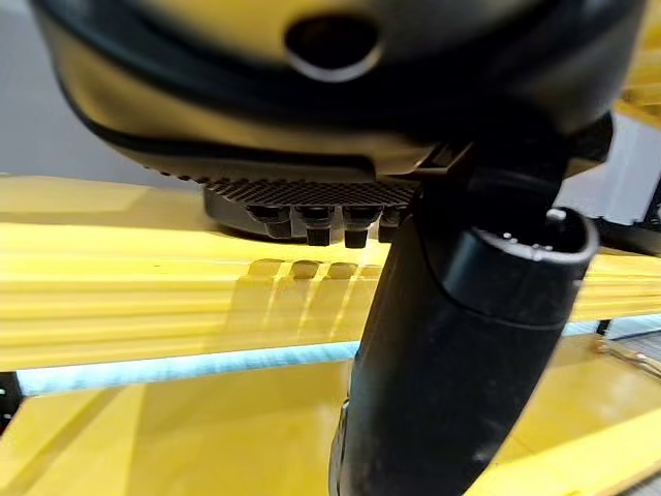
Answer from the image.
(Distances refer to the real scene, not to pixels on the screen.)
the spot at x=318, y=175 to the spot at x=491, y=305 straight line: 0.041 metres
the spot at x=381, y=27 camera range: 0.043 metres
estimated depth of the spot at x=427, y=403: 0.061 metres
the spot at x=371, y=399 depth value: 0.069 metres
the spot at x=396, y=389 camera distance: 0.064 metres
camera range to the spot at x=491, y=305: 0.054 metres
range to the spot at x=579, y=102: 0.051 metres
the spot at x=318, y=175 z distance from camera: 0.065 metres
